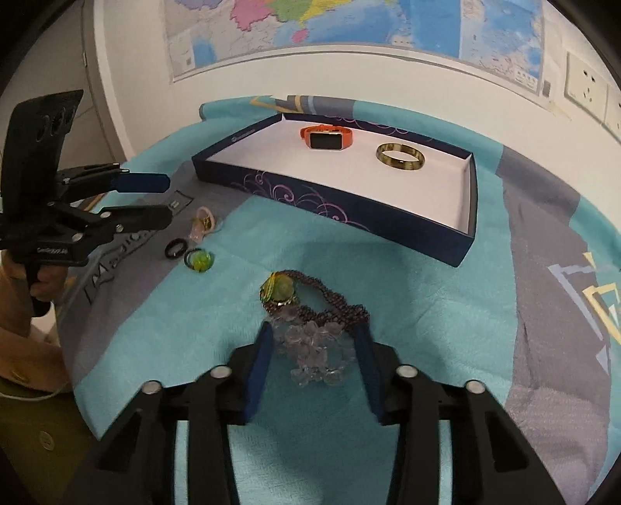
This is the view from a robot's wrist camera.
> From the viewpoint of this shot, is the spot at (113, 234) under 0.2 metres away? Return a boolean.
true
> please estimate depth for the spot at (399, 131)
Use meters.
0.263
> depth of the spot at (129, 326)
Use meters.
0.136
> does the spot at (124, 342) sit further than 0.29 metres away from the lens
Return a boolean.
false
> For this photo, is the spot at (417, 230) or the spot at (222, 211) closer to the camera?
spot at (417, 230)
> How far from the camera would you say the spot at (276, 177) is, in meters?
0.191
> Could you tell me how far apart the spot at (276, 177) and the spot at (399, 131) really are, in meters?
0.195
